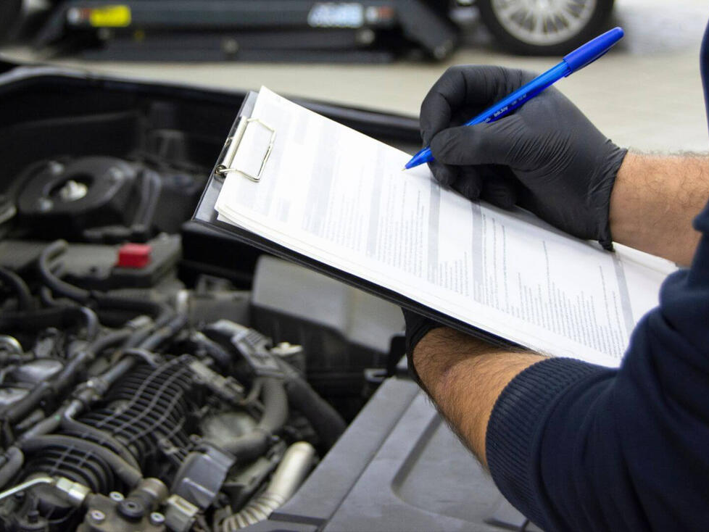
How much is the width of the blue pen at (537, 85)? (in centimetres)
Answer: 0.8 cm
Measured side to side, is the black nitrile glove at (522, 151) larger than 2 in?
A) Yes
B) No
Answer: A) Yes
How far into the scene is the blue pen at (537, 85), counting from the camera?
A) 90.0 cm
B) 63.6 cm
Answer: A) 90.0 cm
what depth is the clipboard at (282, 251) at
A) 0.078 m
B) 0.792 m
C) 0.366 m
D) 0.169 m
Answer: B) 0.792 m
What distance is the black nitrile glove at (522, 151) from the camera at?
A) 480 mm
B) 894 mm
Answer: B) 894 mm
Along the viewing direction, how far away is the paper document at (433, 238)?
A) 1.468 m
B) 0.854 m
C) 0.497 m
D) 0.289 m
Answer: B) 0.854 m
